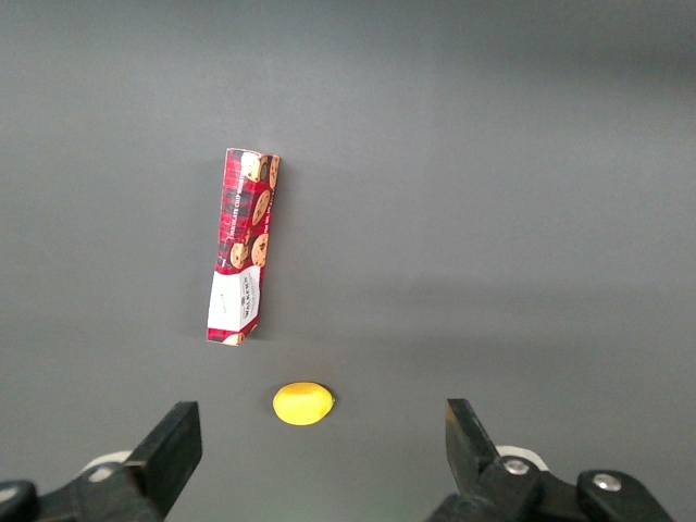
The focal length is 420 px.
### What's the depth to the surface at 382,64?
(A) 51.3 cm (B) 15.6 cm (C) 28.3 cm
A

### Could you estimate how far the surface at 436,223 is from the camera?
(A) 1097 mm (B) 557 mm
B

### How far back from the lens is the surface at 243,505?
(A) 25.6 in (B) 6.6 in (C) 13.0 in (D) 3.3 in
A

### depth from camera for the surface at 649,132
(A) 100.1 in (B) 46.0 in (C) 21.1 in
C

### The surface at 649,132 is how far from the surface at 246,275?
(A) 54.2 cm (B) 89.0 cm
A

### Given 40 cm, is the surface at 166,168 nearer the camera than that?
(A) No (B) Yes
A

